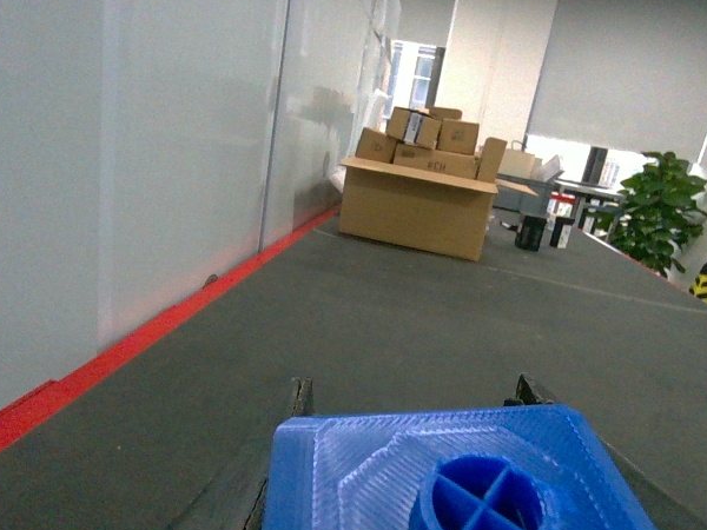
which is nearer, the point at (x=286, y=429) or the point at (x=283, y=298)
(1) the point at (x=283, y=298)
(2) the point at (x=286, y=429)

(2) the point at (x=286, y=429)

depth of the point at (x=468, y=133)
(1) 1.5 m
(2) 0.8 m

(1) 1.5 m

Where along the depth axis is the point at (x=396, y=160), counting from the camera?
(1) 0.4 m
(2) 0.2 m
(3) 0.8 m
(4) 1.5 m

(4) 1.5 m

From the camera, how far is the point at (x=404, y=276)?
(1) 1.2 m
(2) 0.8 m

(1) 1.2 m

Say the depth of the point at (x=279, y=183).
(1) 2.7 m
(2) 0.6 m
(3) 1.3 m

(3) 1.3 m

